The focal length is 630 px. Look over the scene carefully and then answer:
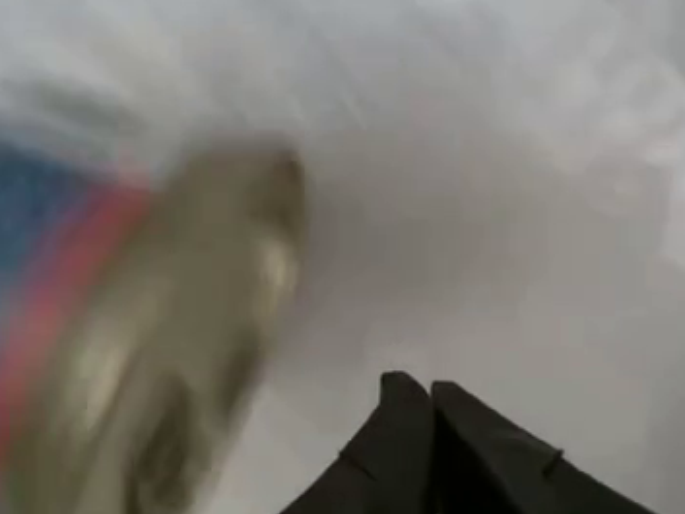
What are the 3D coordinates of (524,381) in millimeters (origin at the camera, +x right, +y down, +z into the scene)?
(42, 28, 141)

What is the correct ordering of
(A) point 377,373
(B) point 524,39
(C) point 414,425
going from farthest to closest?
(A) point 377,373
(B) point 524,39
(C) point 414,425

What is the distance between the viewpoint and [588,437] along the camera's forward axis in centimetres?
14.3

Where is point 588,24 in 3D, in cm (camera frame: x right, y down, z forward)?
(4.7, -4.5, 12.1)

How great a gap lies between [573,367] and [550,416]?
0.013m

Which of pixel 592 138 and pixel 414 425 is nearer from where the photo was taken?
pixel 414 425

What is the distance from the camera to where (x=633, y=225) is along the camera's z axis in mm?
129

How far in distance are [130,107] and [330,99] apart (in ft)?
0.135

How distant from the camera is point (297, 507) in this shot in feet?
0.206

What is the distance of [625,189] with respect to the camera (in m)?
0.128

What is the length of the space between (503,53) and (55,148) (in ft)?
0.310

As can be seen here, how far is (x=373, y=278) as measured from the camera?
13.8 cm

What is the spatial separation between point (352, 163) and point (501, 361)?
5.5 cm

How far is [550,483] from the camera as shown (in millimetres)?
66

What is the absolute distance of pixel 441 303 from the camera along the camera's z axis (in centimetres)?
13.8

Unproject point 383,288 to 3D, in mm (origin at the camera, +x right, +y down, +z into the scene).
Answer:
(9, 7, 138)

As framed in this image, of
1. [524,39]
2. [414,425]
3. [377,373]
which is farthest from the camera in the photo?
[377,373]

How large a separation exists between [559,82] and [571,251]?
0.113 ft

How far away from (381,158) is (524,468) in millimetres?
77

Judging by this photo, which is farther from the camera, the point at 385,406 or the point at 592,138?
the point at 592,138

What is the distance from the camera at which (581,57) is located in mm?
122

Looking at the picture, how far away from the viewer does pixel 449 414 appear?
0.088 metres
